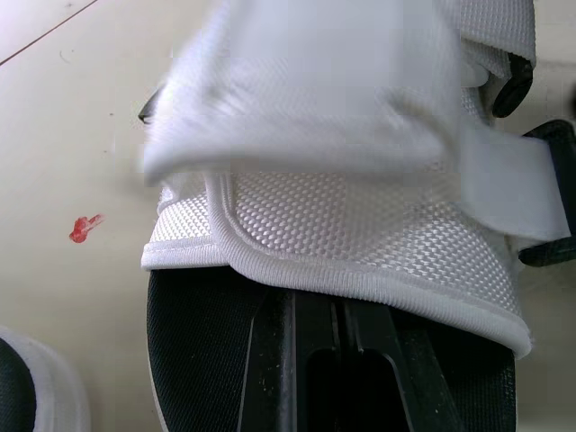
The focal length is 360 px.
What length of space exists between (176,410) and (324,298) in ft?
0.137

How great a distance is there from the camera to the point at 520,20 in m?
0.097

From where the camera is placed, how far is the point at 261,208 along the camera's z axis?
0.070 meters

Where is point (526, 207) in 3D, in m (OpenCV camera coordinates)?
(0.059, -0.002, 0.088)

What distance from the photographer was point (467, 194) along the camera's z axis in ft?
0.251

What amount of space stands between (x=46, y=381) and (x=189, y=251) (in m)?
0.053

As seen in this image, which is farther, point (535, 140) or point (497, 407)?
point (535, 140)

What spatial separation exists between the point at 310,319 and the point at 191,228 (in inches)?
1.39

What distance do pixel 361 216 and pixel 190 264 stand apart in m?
0.039

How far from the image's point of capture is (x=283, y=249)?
0.068m

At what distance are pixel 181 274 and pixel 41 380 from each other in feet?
0.144

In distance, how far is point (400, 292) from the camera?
6.4 centimetres

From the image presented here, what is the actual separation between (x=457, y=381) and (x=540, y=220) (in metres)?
0.046

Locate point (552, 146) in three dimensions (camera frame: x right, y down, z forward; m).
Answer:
(0.076, -0.020, 0.101)

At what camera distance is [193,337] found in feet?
0.270

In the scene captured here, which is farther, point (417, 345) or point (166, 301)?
point (166, 301)

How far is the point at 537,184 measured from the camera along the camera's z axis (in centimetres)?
9.3

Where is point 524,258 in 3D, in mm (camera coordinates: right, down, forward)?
(62, 12, 93)

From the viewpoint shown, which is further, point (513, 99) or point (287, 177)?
point (513, 99)

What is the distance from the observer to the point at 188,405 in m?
0.076

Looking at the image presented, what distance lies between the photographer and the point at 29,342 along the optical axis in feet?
0.310
